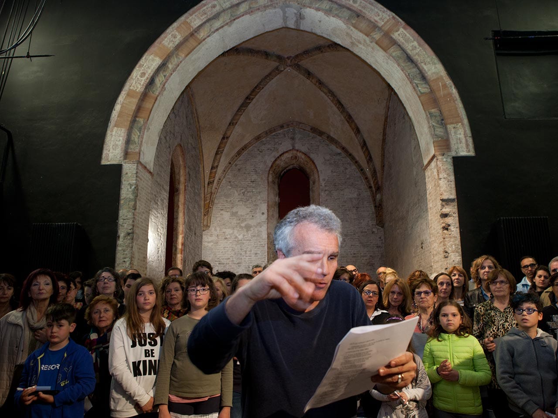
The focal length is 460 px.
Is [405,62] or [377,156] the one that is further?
[377,156]

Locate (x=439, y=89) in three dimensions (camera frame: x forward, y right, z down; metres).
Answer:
(8.13, 2.90, -2.15)

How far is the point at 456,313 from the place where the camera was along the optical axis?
143 inches

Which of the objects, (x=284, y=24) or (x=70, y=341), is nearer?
(x=70, y=341)

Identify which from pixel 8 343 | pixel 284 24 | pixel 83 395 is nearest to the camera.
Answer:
pixel 83 395

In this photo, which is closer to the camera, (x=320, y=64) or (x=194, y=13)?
(x=194, y=13)

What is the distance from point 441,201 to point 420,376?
16.4 ft

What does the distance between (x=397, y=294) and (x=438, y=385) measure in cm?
112

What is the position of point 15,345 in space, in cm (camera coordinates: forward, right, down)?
(400, -227, 118)

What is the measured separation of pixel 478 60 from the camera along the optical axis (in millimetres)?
8335

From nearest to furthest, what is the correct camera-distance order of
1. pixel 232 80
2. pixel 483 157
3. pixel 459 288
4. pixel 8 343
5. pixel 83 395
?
pixel 83 395 < pixel 8 343 < pixel 459 288 < pixel 483 157 < pixel 232 80

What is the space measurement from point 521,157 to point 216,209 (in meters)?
10.2

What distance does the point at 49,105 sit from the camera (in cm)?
862

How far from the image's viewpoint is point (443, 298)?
195 inches

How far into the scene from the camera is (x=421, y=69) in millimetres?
8251

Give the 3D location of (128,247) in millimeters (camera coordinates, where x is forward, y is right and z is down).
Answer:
(7730, -2526, 655)

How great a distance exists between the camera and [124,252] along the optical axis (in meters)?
7.72

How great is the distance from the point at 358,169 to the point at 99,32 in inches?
371

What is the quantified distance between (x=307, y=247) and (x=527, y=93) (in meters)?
8.61

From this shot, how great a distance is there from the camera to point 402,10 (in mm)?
8588

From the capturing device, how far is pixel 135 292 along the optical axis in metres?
3.81

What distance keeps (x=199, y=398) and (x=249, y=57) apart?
35.7ft

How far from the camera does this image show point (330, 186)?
1583 cm
